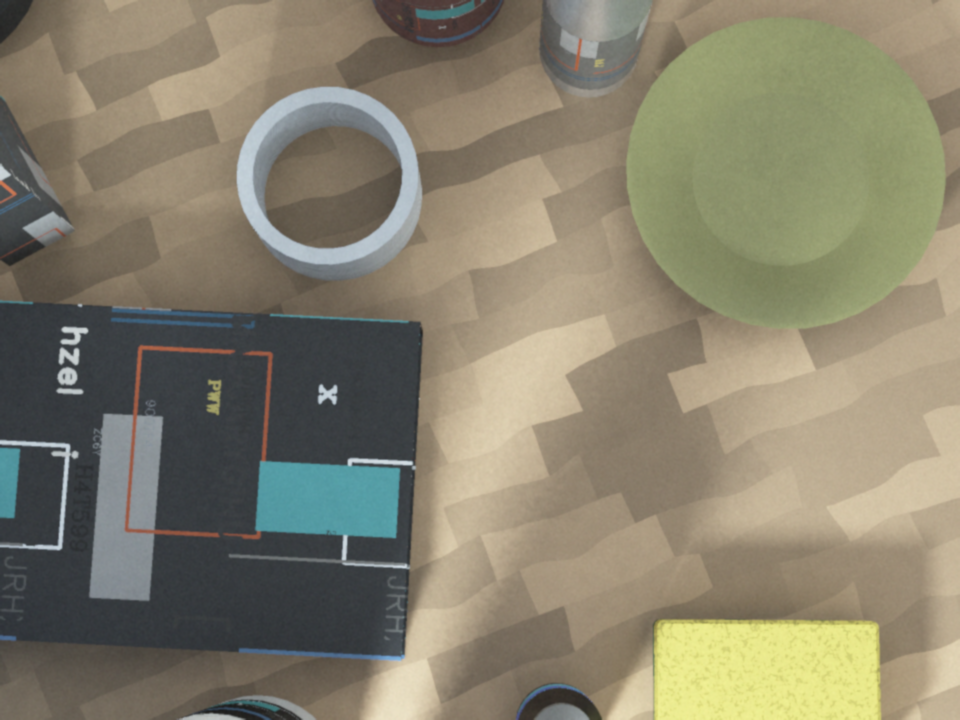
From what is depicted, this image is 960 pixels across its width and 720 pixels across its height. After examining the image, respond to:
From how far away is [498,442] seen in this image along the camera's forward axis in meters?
0.96

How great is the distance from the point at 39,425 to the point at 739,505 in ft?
1.18

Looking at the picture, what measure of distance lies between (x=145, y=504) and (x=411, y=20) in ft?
0.92

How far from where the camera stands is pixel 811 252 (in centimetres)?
97.1

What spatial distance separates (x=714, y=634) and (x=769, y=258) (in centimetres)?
20.0

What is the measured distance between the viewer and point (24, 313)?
94.1 centimetres

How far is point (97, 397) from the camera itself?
93.5cm

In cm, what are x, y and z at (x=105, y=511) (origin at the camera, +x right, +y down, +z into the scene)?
(-18.8, 7.6, 92.8)

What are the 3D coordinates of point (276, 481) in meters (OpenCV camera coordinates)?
(-0.102, 0.061, 0.929)

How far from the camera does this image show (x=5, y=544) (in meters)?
0.93

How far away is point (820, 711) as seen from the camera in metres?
0.91

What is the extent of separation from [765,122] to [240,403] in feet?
1.03

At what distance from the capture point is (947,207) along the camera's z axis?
3.207 feet

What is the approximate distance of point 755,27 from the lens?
970 millimetres

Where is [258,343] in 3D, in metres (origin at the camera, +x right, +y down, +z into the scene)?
(-0.113, -0.008, 0.938)

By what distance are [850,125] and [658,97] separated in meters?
0.10

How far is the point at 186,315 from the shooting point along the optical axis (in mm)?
940

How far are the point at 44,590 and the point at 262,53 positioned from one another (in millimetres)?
306
